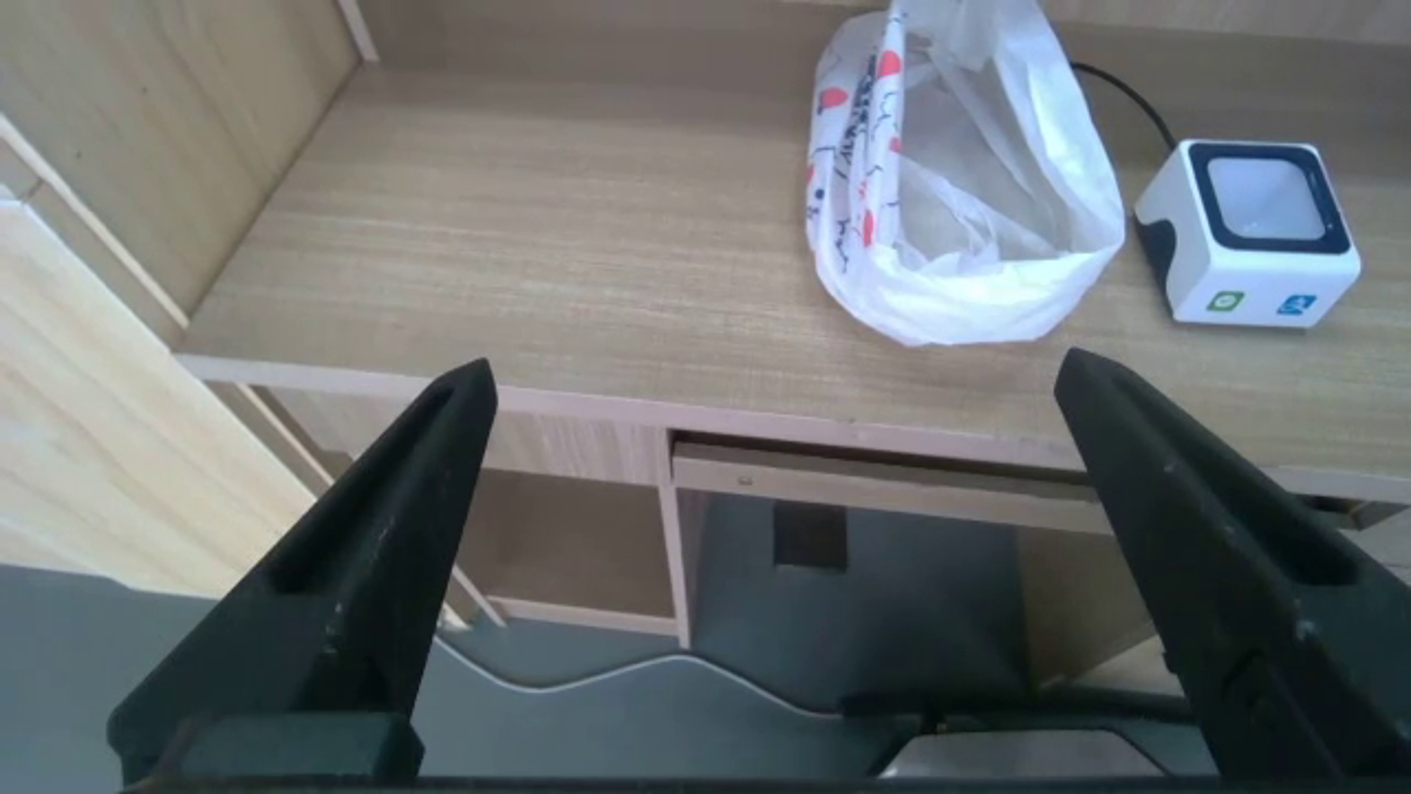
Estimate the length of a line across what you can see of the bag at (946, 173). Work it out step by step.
Actual span: about 18.8 cm
Edge pixels: (808, 173), (1112, 173)
Span in the image = 1112 - 808 = 304 px
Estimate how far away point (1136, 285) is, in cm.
50.4
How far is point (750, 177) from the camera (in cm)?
55.7
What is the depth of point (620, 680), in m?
1.046
